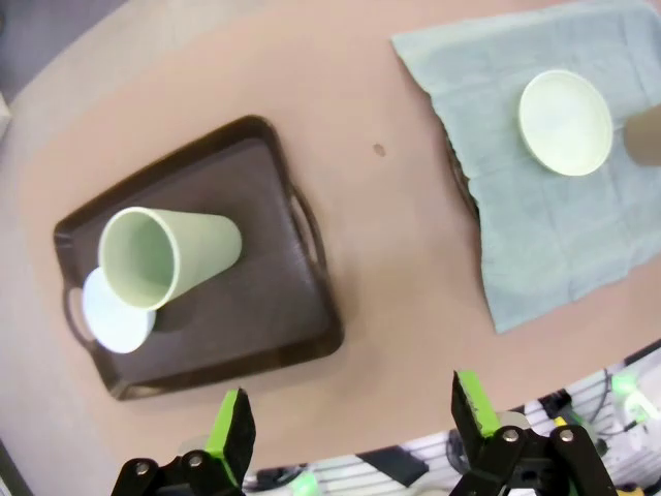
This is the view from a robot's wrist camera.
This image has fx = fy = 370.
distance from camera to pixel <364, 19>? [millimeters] Approximately 381 mm.
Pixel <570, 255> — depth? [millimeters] The camera is 378 mm from pixel <570, 255>.
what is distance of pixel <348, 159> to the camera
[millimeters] About 408 mm from the camera.
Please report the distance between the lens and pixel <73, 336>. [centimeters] Close to 44.6 cm.
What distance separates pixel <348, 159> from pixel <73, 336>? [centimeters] I'd say 44.7 cm.
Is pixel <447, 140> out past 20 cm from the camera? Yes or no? Yes.
